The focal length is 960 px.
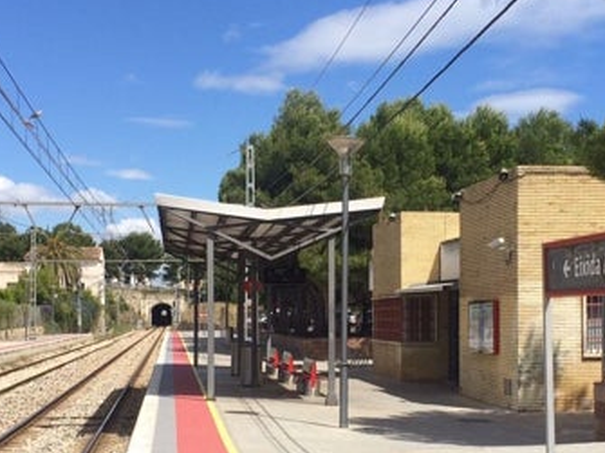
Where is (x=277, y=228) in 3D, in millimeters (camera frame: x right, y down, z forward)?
(-551, 43, 21071)

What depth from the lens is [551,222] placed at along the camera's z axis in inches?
712

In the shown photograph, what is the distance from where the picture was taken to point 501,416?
680 inches

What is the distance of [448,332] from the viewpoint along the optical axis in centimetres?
2541

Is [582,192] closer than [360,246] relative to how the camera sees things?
Yes

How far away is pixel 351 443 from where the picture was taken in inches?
508

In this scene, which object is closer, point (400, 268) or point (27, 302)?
point (400, 268)

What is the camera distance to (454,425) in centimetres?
1577

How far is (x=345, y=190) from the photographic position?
14921mm

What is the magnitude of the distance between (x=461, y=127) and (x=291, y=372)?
671 inches

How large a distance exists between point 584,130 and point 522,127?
28012 mm

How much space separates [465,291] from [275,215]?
4.98m

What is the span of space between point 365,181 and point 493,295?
15.7 meters

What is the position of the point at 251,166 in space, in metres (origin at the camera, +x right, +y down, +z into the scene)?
(-2.09, -2.46, 40.09)

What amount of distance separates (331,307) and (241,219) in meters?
2.52

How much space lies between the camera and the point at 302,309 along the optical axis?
45309 mm

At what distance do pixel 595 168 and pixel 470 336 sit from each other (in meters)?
9.10

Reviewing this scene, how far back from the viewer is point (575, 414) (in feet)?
57.5

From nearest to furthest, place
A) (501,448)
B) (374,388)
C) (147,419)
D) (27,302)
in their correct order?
(501,448), (147,419), (374,388), (27,302)

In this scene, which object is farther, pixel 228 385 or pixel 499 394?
pixel 228 385

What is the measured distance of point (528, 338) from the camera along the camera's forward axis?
1786 centimetres

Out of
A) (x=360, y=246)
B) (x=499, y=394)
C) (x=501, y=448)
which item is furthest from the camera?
(x=360, y=246)

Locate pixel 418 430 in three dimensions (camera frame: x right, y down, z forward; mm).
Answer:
(1797, 3172, 14902)
